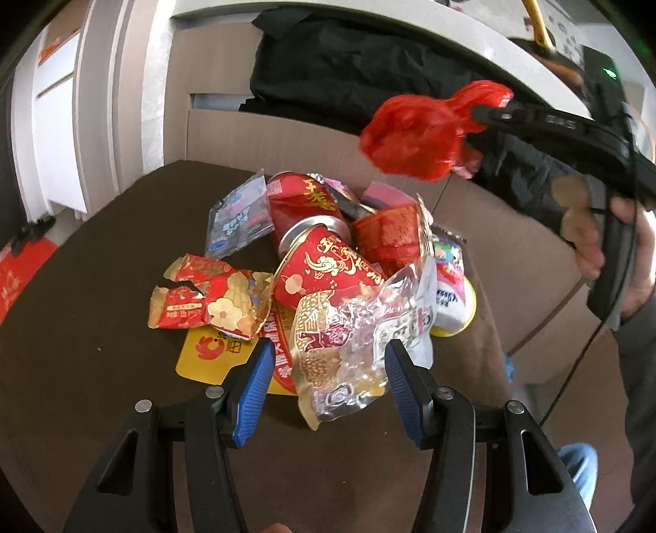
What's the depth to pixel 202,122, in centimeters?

roughly 33 centimeters

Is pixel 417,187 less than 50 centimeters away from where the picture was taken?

yes

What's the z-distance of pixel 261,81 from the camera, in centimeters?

roughly 27 centimeters

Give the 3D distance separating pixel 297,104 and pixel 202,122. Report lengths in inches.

roughly 7 inches

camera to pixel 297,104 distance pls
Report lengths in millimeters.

roughly 296 millimeters

